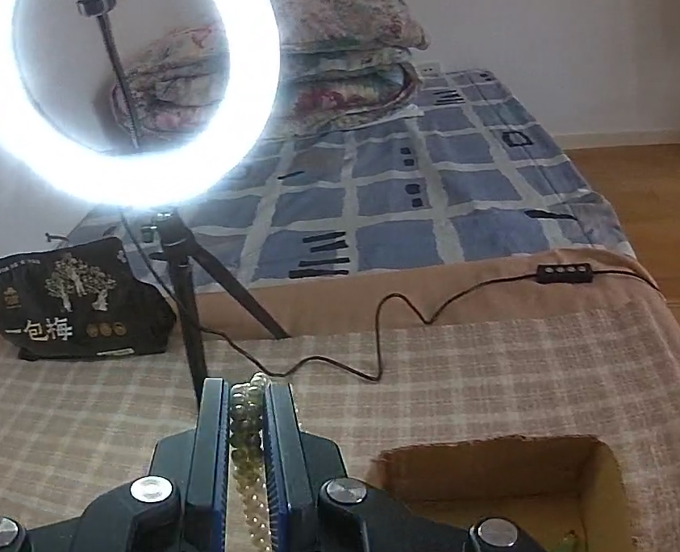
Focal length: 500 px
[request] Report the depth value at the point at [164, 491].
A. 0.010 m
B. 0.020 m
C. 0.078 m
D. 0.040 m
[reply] C
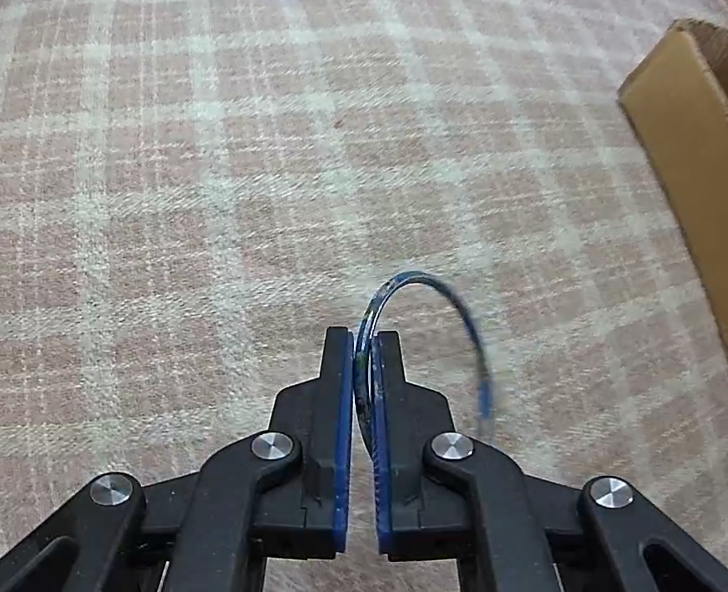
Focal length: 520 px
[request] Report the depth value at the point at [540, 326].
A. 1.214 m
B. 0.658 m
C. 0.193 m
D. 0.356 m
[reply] C
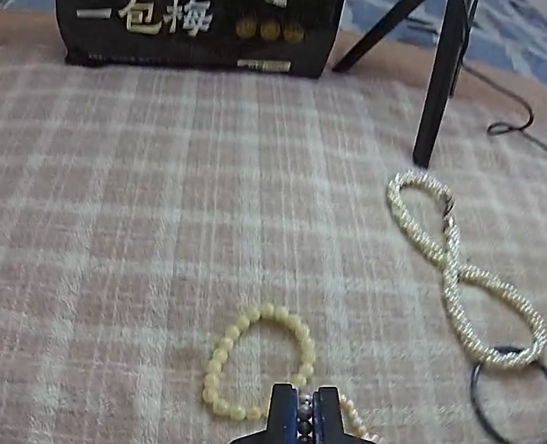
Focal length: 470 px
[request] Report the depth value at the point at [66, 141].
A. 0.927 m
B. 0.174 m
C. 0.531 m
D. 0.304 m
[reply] D
